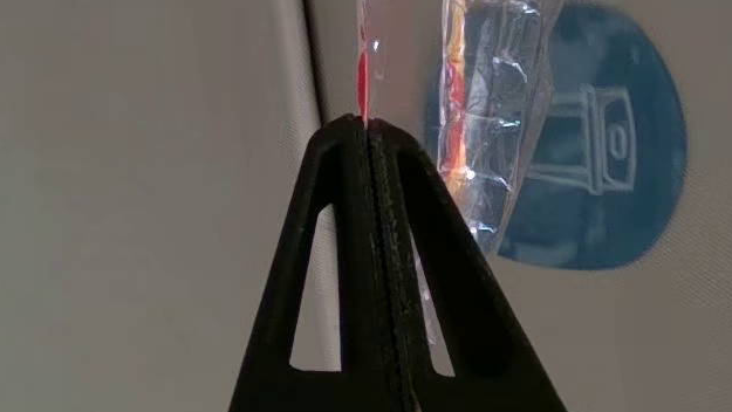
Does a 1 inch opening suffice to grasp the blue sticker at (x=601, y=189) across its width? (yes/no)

no

